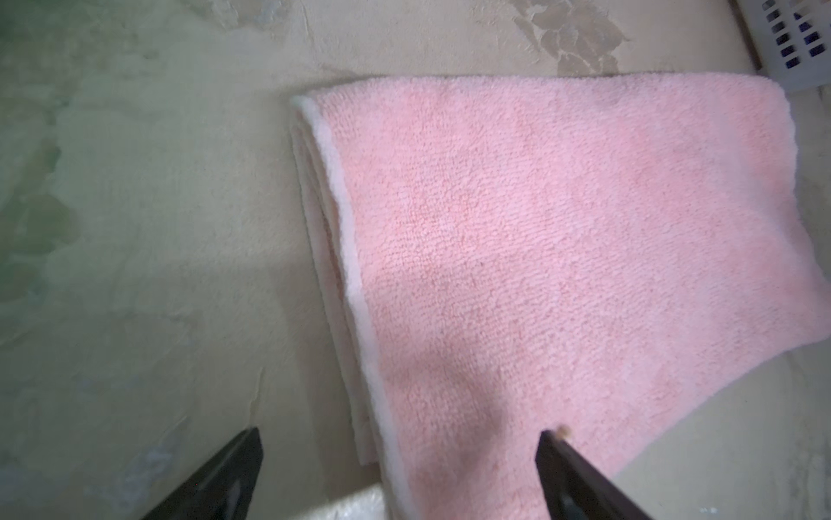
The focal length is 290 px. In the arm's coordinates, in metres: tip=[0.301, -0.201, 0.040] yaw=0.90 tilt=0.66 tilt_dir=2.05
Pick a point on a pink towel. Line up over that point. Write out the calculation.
Pink towel: pixel (561, 244)
Spot straight below the gripper: (392, 413)
Error right in the image ≈ 0.083 m
Error up in the image ≈ 0.058 m
Image right, in the arm's axes = (cos(yaw), sin(yaw)) = (cos(0.90), sin(0.90)) = (0.622, 0.783)
Image up, in the arm's axes = (-sin(yaw), cos(yaw)) = (-0.783, 0.622)
Move = error right × image right + error up × image up = 0.083 × (0.622, 0.783) + 0.058 × (-0.783, 0.622) = (0.006, 0.101) m
Target = tip + move = (0.301, -0.201) + (0.006, 0.101) = (0.307, -0.100) m
Distance to move = √(0.006² + 0.101²) = 0.101 m
Lined up before moving (within 0.02 m)? 0.101 ≥ 0.02, so no
